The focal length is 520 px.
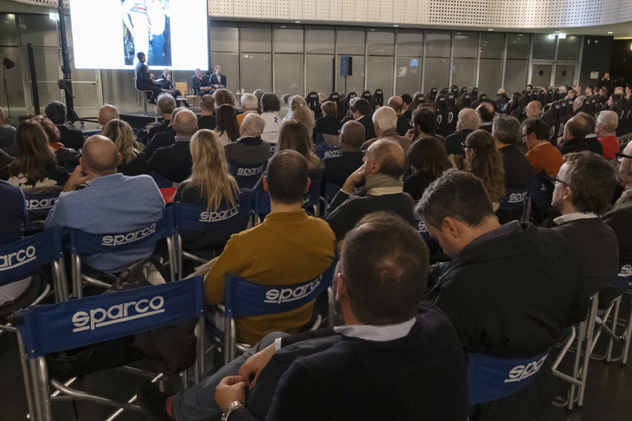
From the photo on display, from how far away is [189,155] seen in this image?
453 centimetres

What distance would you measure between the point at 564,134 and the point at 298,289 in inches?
180

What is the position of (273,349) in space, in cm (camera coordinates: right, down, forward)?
(-14, 44, 165)

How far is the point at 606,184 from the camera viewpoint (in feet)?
8.07

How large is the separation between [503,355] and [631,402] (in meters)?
1.76

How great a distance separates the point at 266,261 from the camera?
2196 millimetres

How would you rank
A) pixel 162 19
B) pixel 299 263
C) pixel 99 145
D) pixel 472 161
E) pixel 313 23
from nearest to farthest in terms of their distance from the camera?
pixel 299 263 < pixel 99 145 < pixel 472 161 < pixel 162 19 < pixel 313 23

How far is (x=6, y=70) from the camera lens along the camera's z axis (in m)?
14.8

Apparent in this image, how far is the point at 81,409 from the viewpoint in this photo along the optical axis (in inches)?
106

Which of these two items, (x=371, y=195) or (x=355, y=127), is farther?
(x=355, y=127)

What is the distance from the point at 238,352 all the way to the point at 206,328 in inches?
7.9

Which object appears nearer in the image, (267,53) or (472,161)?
(472,161)

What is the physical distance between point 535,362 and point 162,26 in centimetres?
1325

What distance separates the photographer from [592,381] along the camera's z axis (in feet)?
10.3

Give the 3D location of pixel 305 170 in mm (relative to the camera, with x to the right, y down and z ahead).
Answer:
(-48, -173, 2322)

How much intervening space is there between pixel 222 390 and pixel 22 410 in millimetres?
1735

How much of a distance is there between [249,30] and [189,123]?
13.6 m

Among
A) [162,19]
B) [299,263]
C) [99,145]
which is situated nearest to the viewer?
[299,263]

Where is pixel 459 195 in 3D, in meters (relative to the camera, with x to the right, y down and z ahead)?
(0.52, -0.05, 1.90)

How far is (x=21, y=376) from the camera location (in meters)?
2.96

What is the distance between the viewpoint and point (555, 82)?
20468 mm

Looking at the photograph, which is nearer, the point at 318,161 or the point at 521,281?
the point at 521,281

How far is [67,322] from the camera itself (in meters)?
1.84
